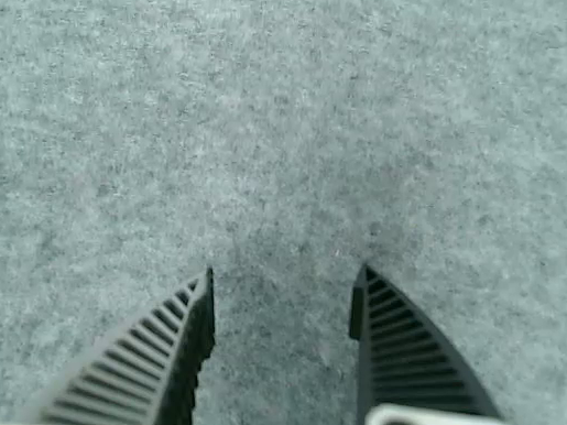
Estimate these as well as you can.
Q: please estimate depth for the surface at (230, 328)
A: 0.171 metres.
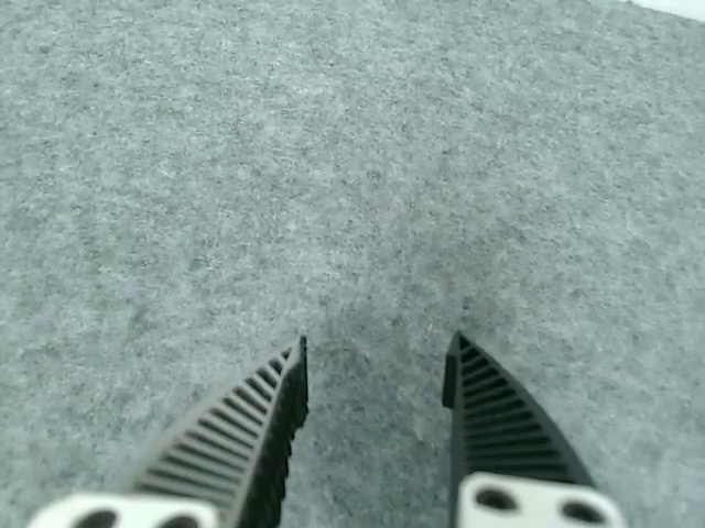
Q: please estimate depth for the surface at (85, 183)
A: 0.181 metres.
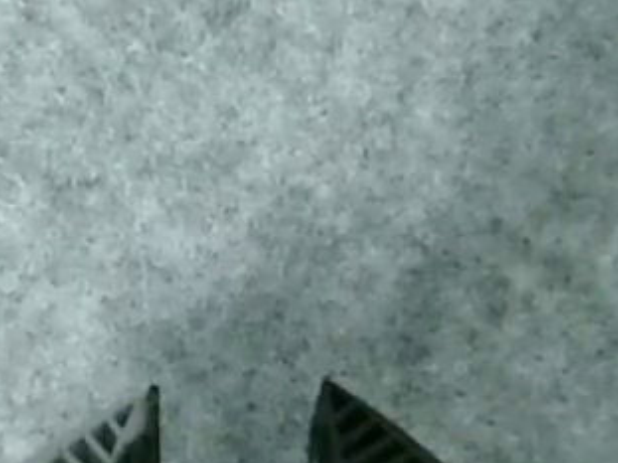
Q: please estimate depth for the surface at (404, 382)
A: 0.139 metres.
